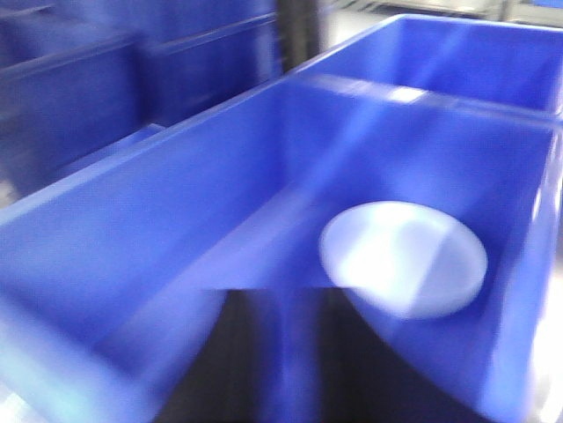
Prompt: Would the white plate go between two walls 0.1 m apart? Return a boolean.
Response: False

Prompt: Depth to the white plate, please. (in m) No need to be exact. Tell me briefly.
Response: I'd estimate 0.50 m.

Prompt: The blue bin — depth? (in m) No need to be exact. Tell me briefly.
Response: That's 0.47 m.

